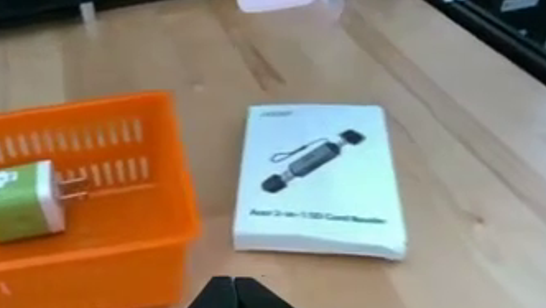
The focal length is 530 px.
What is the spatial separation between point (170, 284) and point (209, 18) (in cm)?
32.8

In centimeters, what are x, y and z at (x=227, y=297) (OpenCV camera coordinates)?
(-0.8, 2.5, 9.1)

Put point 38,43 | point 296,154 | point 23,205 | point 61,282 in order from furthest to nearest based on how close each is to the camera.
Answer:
point 38,43 > point 296,154 > point 23,205 > point 61,282

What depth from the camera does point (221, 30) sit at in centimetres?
47.8

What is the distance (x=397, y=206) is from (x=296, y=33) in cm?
23.4

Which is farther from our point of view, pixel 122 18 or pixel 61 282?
pixel 122 18

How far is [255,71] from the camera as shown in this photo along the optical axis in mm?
423

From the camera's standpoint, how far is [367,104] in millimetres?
388

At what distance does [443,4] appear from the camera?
52.1 cm

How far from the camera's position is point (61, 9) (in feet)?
1.60

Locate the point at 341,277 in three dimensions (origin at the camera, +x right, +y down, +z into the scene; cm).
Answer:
(3.3, 6.1, 26.4)

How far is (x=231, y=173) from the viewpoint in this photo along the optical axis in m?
0.32

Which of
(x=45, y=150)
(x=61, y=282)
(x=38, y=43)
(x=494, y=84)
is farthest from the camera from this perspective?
(x=38, y=43)

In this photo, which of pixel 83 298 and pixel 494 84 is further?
pixel 494 84

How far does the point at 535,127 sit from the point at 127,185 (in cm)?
26.0

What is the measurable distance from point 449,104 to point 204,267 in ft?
0.71

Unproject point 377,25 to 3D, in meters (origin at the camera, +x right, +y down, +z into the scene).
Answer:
(0.086, -0.108, 0.486)

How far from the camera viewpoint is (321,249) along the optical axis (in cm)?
26.8

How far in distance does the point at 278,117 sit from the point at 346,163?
59 mm

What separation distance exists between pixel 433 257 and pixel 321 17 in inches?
11.23

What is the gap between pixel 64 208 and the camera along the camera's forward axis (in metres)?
0.28

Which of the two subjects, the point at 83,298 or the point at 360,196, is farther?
the point at 360,196

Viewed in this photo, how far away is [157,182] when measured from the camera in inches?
11.85
